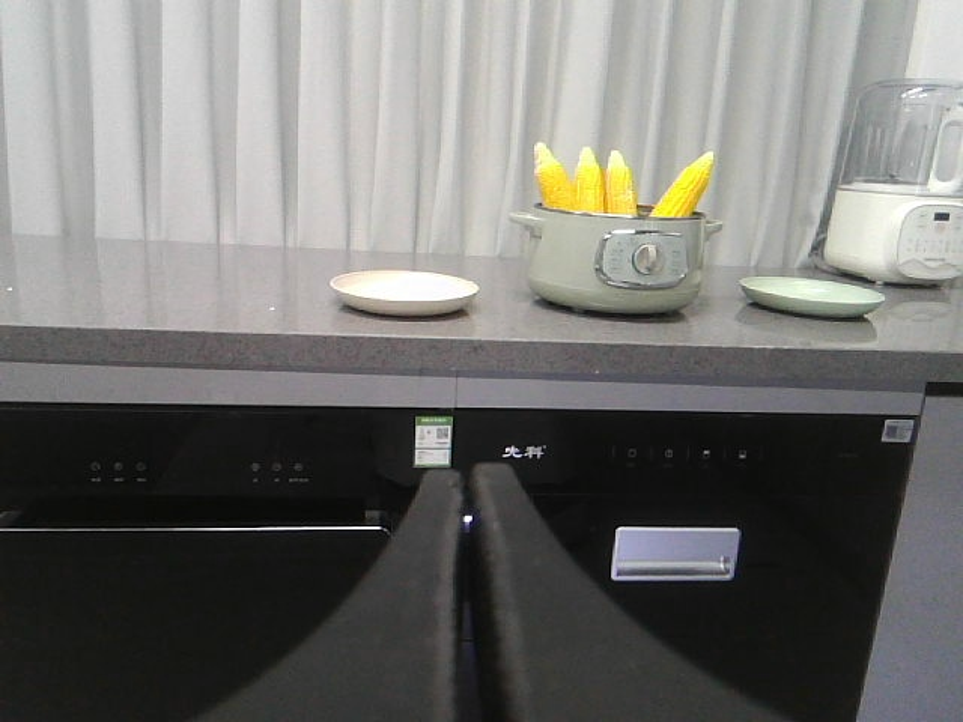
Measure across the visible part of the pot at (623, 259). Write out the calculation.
True span ≈ 22.5 cm
Edge pixels: (528, 258), (701, 261)
Span in the image = sqrt((701 - 528)^2 + (261 - 258)^2) = 173 px
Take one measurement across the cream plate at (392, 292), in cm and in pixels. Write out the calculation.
True span ≈ 17.8 cm
Edge pixels: (336, 292), (476, 292)
Span in the image = 476 - 336 = 140 px
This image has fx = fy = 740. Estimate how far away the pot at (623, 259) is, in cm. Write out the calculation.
Depth = focal length * true span / span in the image = 740 * 22.5 / 173 = 96.2 cm
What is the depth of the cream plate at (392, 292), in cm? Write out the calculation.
Depth = focal length * true span / span in the image = 740 * 17.8 / 140 = 94.1 cm
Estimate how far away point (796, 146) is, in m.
1.469
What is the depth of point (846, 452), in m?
0.927
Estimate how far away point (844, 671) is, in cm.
101.5
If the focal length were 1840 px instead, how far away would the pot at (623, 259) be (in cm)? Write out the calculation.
Depth = focal length * true span / span in the image = 1840 * 22.5 / 173 = 239.3 cm
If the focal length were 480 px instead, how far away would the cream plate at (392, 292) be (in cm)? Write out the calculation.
Depth = focal length * true span / span in the image = 480 * 17.8 / 140 = 61.0 cm
